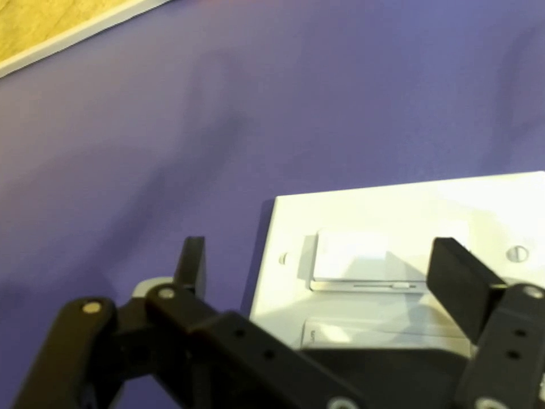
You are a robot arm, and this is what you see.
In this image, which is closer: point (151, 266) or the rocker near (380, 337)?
The rocker near (380, 337) is nearer.

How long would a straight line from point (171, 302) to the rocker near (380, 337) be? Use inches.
3.6 in

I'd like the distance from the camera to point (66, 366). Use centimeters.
Roughly 8.4 cm.

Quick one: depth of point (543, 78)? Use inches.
Looks like 8.3 in.

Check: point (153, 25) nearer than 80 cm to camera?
Yep.

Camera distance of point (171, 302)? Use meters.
Depth: 0.109 m.

